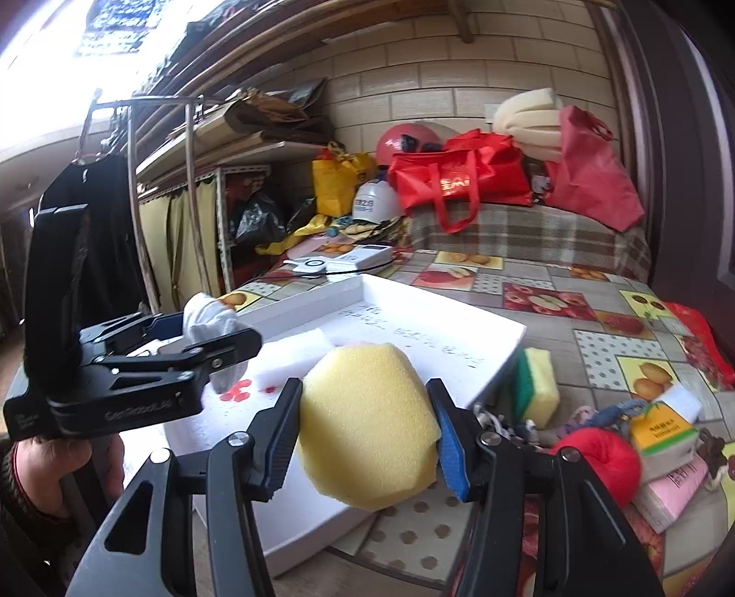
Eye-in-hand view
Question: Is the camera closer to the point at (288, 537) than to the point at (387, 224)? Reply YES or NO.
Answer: YES

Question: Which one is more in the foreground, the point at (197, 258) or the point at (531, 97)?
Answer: the point at (531, 97)

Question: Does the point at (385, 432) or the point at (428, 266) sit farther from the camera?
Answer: the point at (428, 266)

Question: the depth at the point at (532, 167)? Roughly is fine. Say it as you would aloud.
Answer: twenty-eight inches

